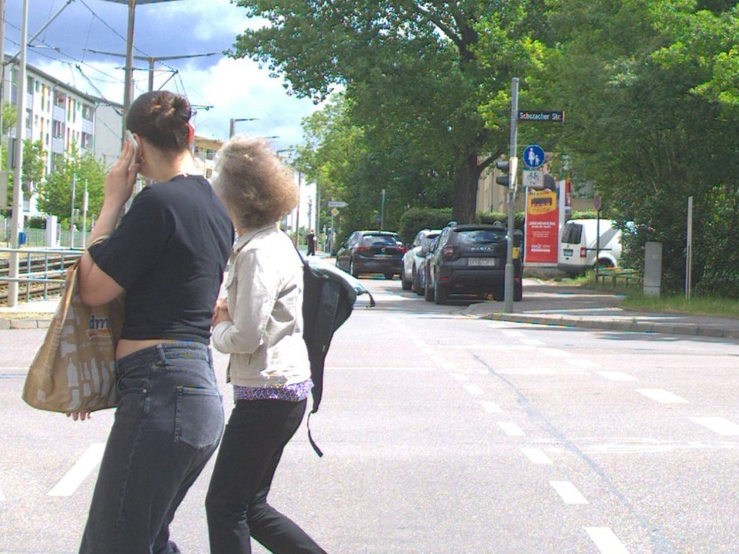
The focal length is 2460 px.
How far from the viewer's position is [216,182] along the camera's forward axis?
653cm

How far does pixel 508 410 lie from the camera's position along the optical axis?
18.6m

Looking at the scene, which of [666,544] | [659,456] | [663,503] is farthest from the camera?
[659,456]

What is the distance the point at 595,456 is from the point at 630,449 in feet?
2.37

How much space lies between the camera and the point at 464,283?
5037 cm

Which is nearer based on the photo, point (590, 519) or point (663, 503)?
point (590, 519)

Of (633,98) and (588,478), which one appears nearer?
(588,478)

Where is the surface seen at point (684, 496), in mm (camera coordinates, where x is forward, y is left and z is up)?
(13063, -1681, -1163)

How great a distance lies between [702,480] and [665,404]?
552 cm

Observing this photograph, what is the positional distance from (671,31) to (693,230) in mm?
3966

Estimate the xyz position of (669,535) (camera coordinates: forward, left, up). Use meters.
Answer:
(11.40, -1.39, -1.20)

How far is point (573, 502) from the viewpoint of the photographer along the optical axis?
12.5 meters

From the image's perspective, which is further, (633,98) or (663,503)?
(633,98)

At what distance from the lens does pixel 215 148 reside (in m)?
6.47

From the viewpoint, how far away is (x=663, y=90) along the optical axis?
4424cm

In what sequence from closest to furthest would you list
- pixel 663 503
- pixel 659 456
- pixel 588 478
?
pixel 663 503 < pixel 588 478 < pixel 659 456

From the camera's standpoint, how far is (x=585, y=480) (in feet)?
45.0

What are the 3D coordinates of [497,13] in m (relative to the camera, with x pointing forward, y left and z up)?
(78.79, -4.09, 8.43)

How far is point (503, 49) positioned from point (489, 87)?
1.32 m

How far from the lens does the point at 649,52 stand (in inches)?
1931

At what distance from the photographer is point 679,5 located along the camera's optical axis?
139 ft

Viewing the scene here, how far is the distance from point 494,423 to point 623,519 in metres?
5.58

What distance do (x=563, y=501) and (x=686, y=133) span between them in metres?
38.3
